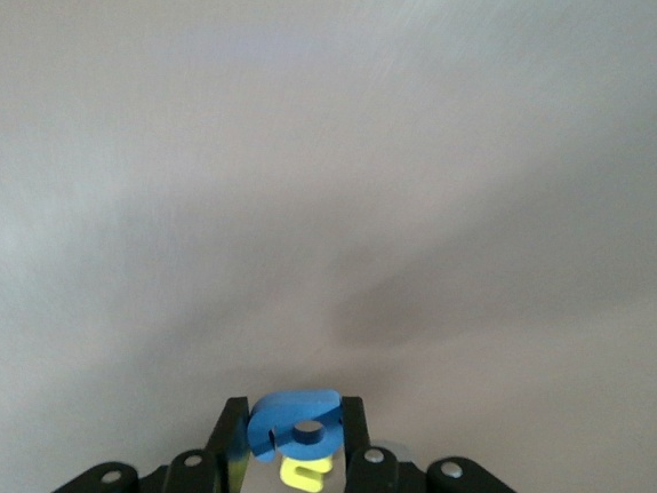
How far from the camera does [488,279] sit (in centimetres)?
20.6

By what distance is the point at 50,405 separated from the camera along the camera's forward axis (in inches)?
9.03

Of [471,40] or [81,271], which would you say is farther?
[81,271]

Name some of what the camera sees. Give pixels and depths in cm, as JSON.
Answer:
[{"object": "yellow letter", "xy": [304, 472], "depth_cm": 23.2}, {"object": "blue letter", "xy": [288, 415], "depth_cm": 14.9}]

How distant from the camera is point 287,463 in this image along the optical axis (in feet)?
0.75

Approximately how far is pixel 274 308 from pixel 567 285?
5.44 inches

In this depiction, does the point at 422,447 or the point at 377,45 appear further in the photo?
the point at 422,447

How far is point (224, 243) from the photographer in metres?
0.20

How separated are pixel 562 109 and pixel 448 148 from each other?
49 mm

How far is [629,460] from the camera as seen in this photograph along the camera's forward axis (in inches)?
9.15

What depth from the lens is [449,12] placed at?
177 millimetres

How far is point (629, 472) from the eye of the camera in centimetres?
23.5

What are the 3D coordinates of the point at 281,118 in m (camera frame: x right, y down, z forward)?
(-0.020, -0.054, 0.189)

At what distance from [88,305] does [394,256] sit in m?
0.15

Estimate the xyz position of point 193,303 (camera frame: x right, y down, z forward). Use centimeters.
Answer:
(-6.5, 2.8, 21.2)

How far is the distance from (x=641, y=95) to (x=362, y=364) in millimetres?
169

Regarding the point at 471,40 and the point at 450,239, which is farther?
the point at 450,239

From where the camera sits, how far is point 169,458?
0.779ft
